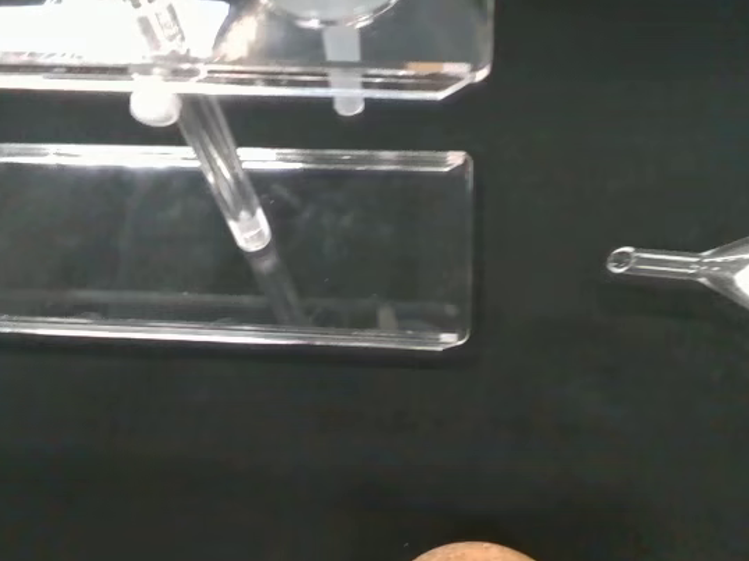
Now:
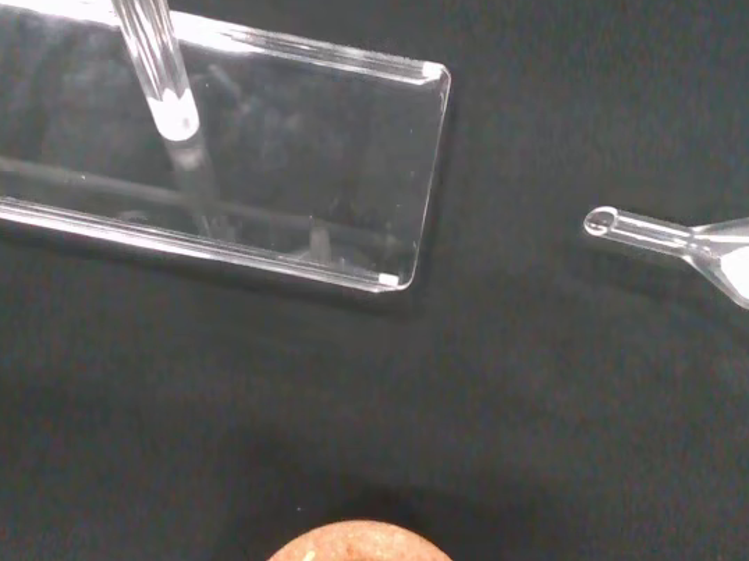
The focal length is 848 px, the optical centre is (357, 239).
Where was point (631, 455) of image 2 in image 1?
[685, 458]
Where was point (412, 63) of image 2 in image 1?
[438, 154]
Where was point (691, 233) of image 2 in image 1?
[700, 258]
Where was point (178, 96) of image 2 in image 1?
[252, 215]
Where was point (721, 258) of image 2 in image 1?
[734, 275]
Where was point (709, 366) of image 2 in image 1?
[741, 370]
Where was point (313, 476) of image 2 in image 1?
[412, 516]
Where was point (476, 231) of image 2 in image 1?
[516, 285]
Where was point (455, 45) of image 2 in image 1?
[472, 132]
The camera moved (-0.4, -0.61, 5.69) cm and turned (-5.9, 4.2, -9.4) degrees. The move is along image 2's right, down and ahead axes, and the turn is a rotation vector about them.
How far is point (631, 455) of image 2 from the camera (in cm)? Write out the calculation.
In image 1: (685, 458)
Lens distortion: small
With the camera's turn undone = (685, 458) rotated by (5.9, -4.2, 9.4) degrees = (578, 406)
Parallax in x = 578 - 631 = -53 px
Pixels from centre = 578 - 357 = 221 px
Depth = (focal length * move right - pixels from centre * move ahead) / parallax = (848 * (-0.4) - 221 * 5.69) / (-53) = (-339.2 - 1257.49) / (-53) = -1596.69 / (-53) = 30.1 cm
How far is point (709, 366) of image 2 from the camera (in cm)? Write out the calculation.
In image 1: (741, 370)
Lens distortion: small
With the camera's turn undone = (741, 370) rotated by (5.9, -4.2, 9.4) degrees = (646, 333)
Parallax in x = 646 - 709 = -63 px
Pixels from centre = 646 - 357 = 289 px
Depth = (focal length * move right - pixels from centre * move ahead) / parallax = (848 * (-0.4) - 289 * 5.69) / (-63) = (-339.2 - 1644.41) / (-63) = -1983.61 / (-63) = 31.5 cm
